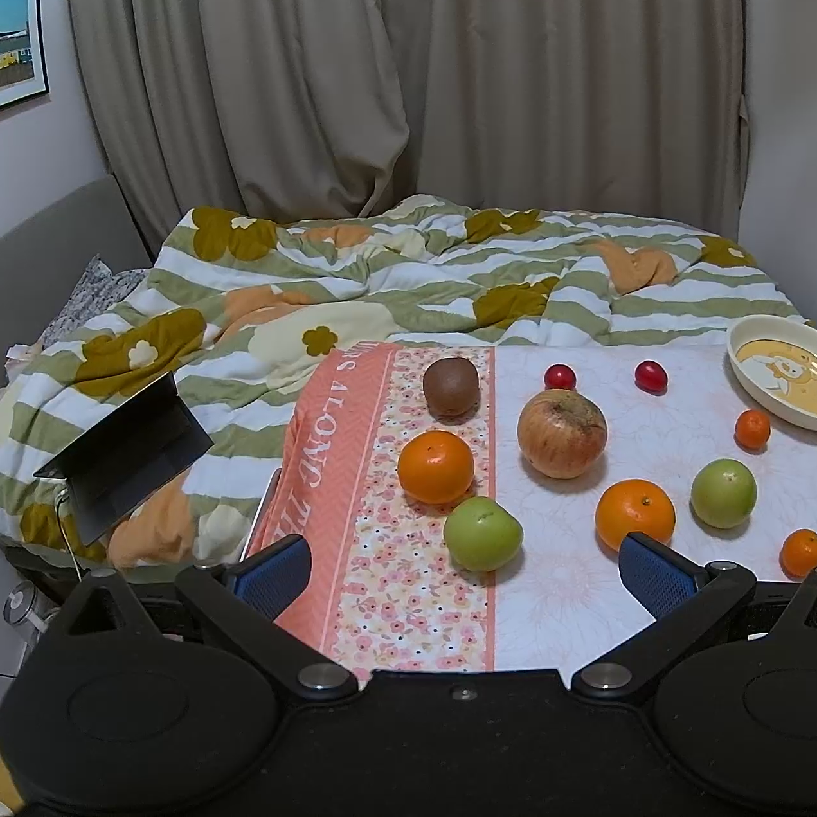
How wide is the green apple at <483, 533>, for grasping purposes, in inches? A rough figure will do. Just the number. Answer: 2
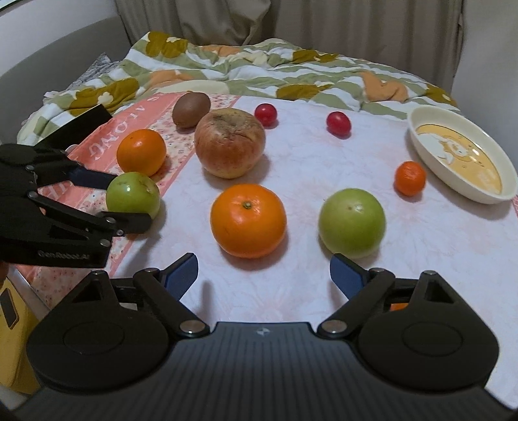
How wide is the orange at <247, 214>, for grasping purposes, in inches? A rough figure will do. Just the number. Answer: 2
